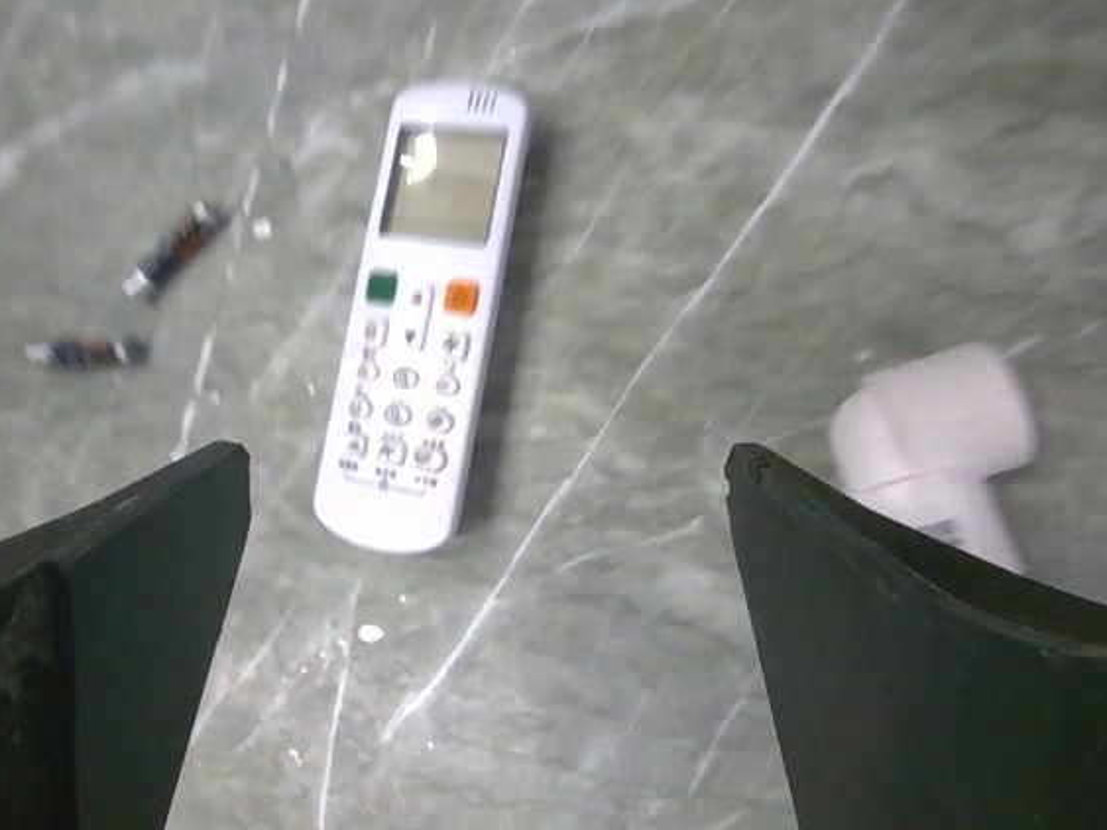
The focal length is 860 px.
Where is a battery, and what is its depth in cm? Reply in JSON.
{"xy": [201, 225], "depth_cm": 30.1}
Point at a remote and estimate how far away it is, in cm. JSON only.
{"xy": [455, 136], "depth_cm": 26.6}
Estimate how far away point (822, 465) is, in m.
0.244
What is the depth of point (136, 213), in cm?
31.5
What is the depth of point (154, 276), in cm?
30.2
